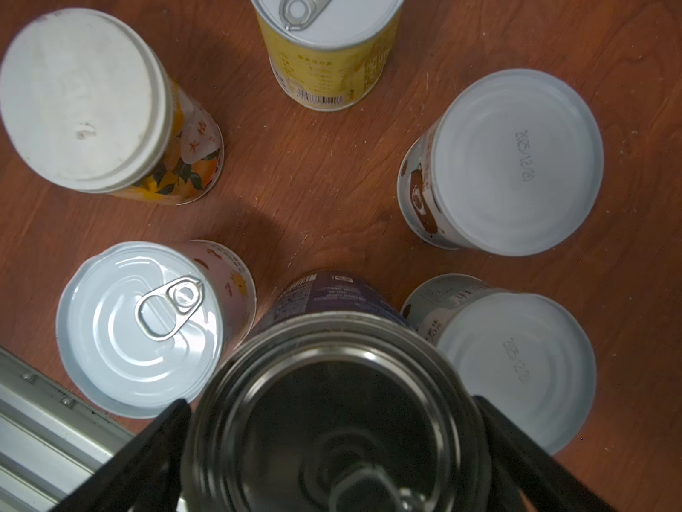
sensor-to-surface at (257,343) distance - 77 millimeters
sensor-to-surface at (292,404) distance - 79 millimeters
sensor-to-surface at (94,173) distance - 109 millimeters
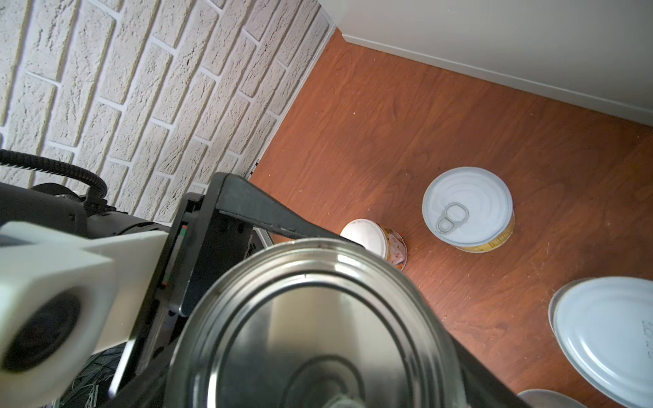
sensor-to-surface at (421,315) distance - 65 millimeters
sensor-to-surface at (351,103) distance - 444 millimeters
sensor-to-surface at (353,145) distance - 417 millimeters
